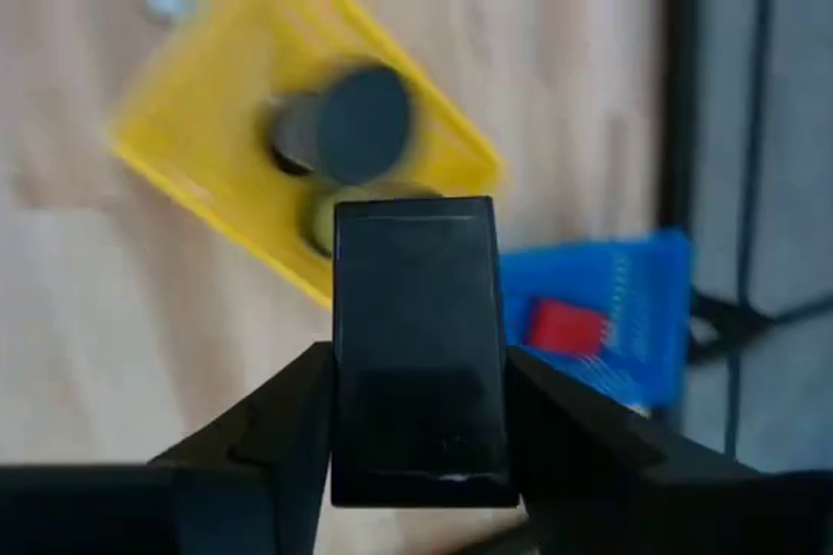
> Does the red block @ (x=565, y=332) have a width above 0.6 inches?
yes
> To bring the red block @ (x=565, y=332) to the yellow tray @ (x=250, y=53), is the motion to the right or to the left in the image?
left
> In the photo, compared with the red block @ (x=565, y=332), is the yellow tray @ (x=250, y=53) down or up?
up
